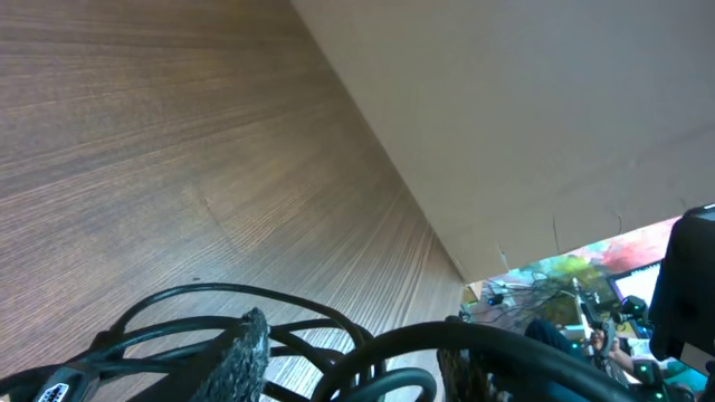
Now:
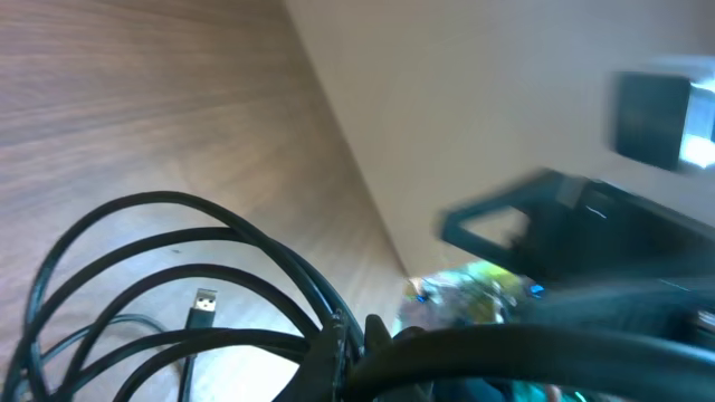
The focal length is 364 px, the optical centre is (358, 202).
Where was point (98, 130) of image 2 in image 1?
[109, 166]
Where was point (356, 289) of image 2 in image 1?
[404, 301]
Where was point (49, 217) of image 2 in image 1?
[60, 257]
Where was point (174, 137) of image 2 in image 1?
[189, 164]
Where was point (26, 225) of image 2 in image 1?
[37, 267]
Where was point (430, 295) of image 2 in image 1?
[502, 297]
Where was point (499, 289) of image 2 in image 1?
[579, 285]
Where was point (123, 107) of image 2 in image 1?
[134, 141]
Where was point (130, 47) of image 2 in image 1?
[139, 82]
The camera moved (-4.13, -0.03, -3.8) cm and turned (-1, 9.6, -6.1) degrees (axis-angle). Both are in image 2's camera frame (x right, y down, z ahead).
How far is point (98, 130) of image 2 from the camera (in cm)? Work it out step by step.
Match in image 1: (109, 166)
Lens distortion: small
Without the rotation = (109, 166) rotated by (1, -9.6, 6.1) degrees = (13, 120)
Shift in x = 13 − 98 = -85 px
Pixels from centre = 13 − 358 = -345 px
Depth = (focal length × move right − pixels from centre × move ahead) / shift = (364 × (-4.13) − (-345) × (-3.8)) / (-85) = (-1503.32 − 1311) / (-85) = -2814.32 / (-85) = 33.1 cm
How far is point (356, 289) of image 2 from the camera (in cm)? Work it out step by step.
Match in image 1: (404, 301)
Lens distortion: small
Without the rotation = (404, 301) rotated by (1, -9.6, 6.1) degrees = (332, 295)
Shift in x = 332 − 356 = -24 px
Pixels from centre = 332 − 358 = -26 px
Depth = (focal length × move right − pixels from centre × move ahead) / shift = (364 × (-4.13) − (-26) × (-3.8)) / (-24) = (-1503.32 − 98.8) / (-24) = -1602.12 / (-24) = 66.8 cm
